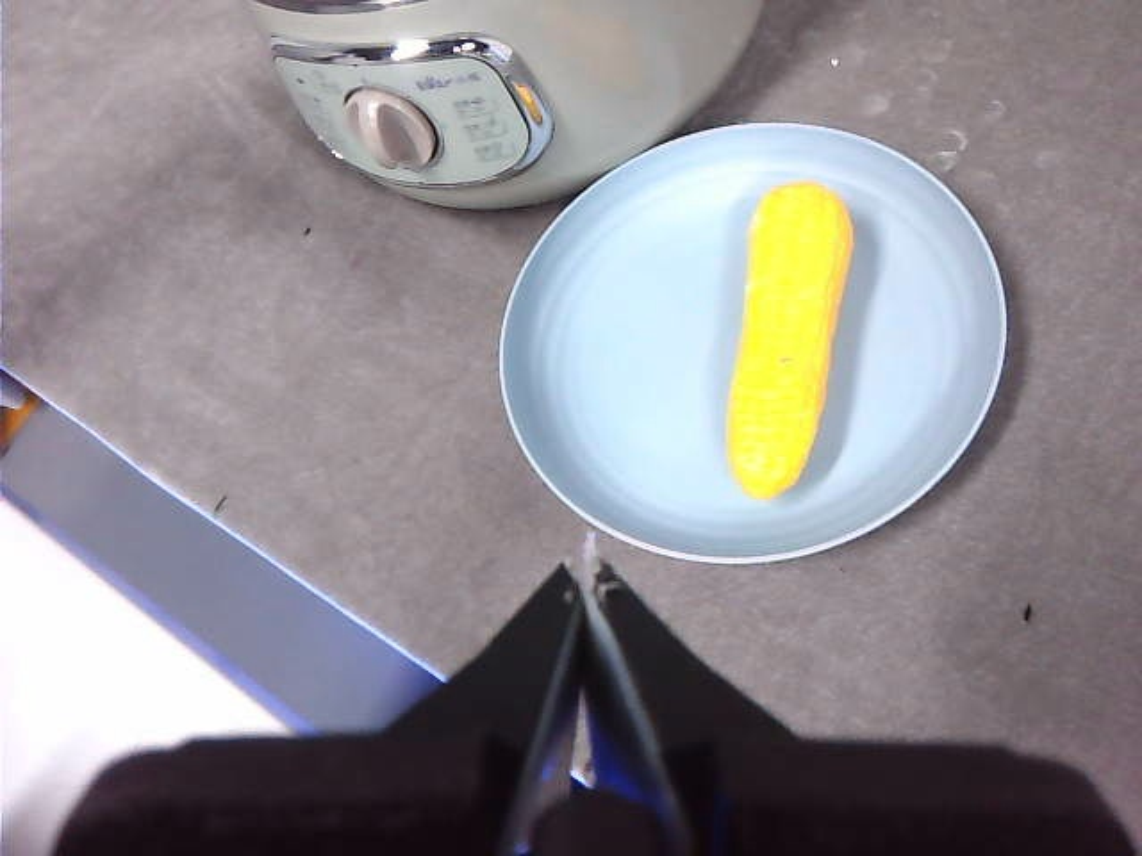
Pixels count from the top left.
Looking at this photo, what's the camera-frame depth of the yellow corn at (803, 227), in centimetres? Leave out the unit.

31.5

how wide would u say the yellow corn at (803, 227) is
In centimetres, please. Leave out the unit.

3.3

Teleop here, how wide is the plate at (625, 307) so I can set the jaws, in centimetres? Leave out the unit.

19.9

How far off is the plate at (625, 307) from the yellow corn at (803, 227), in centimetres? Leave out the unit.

8.7

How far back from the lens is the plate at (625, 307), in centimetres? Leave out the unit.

36.5

